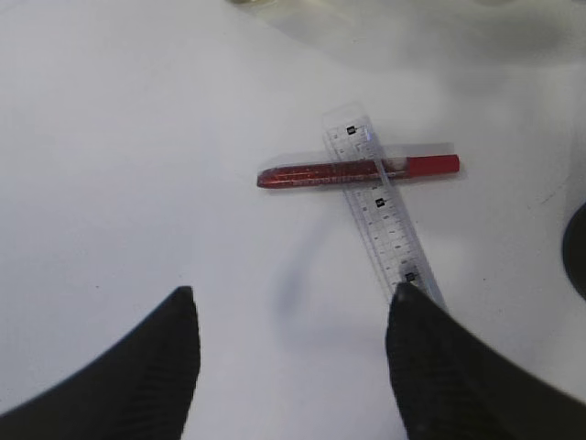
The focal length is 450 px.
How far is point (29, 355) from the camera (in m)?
0.300
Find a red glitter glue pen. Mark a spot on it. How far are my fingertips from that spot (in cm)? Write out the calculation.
Where the fingertips would meet: at (289, 296), depth ≈ 12.1 cm
Red glitter glue pen: at (357, 170), depth ≈ 28.8 cm
Ahead = object depth - fingertip depth = 28.8 - 12.1 = 16.7 cm
Right of the fingertips ≈ 4.2 cm
Down from the fingertips ≈ -4.6 cm
Straight-line distance = √(ahead² + right² + down²) = √(16.7² + 4.2² + (-4.6)²) = 17.8 cm
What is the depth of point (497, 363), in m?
0.080
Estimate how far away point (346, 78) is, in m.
0.307
